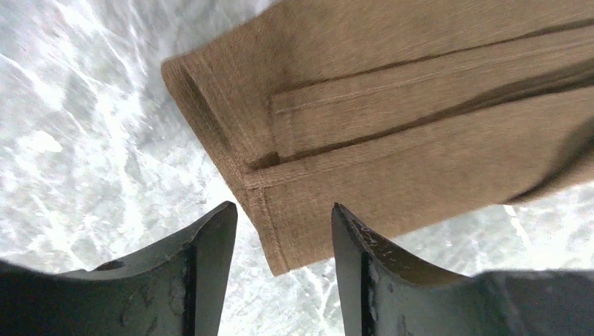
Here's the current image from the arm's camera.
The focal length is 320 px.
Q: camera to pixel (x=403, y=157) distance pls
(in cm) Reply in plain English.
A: Looking through the camera, pixel (x=403, y=157) is about 17.6 cm away.
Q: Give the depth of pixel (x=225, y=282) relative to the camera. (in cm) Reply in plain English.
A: The camera sees pixel (x=225, y=282) at a depth of 12.2 cm.
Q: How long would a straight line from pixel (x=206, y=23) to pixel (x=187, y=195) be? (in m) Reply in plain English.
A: Measured point to point, pixel (x=206, y=23) and pixel (x=187, y=195) are 0.094 m apart.
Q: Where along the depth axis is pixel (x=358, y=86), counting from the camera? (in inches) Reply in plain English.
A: Along the camera's viewing axis, pixel (x=358, y=86) is 6.2 in out.
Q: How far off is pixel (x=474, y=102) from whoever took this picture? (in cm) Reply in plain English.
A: Pixel (x=474, y=102) lies at roughly 17.4 cm from the camera.
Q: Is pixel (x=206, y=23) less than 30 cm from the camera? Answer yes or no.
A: Yes
